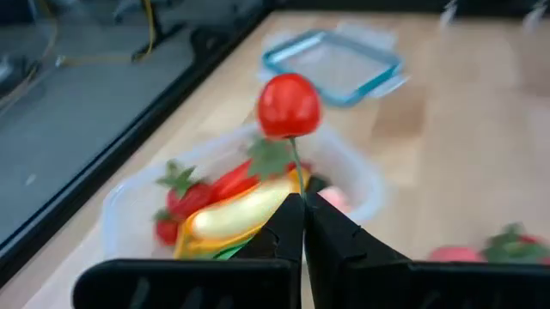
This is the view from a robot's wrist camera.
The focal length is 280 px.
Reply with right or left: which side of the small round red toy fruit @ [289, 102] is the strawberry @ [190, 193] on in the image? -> left
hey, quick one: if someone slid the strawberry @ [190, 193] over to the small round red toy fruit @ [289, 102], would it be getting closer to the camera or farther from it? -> closer
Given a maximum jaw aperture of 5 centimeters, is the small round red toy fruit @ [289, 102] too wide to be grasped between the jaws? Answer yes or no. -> no
